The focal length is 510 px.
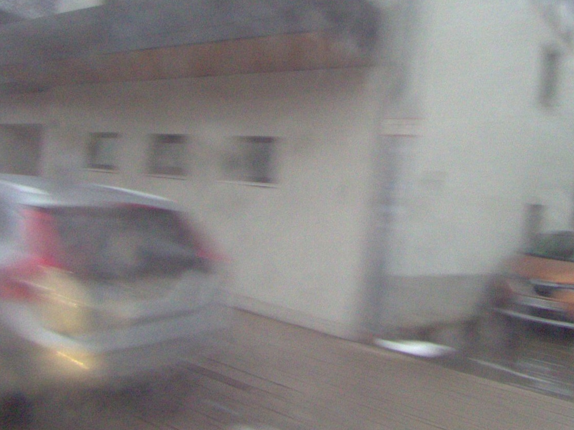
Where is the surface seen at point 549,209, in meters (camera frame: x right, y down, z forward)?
(5.51, -0.13, 10.12)

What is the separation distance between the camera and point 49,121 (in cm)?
1036

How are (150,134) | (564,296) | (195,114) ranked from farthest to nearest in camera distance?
(150,134) > (195,114) > (564,296)

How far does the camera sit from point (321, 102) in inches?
251

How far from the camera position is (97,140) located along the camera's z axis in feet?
31.5

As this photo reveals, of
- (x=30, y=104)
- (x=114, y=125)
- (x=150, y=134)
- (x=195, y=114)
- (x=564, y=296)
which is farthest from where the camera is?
(x=30, y=104)

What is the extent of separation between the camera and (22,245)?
3.10m

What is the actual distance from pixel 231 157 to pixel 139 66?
2025 millimetres

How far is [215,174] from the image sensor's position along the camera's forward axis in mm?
7469

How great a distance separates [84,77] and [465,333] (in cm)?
764

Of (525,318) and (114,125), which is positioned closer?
(525,318)

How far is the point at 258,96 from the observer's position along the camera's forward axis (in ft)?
23.1

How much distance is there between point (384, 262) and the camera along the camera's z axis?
608cm

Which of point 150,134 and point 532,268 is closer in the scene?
point 532,268

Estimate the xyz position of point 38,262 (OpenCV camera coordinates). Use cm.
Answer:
(-137, 26, 306)

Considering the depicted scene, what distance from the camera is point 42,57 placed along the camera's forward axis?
8.14 meters

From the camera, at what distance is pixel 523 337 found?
6.95 metres

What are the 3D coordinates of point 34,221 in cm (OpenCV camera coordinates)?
(-145, 4, 321)

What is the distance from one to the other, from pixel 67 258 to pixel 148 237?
0.89m

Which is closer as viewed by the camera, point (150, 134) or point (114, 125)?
point (150, 134)

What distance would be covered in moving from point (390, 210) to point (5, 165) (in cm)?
1037

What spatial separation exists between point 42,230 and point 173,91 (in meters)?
5.27

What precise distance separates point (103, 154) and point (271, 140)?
4.03 metres
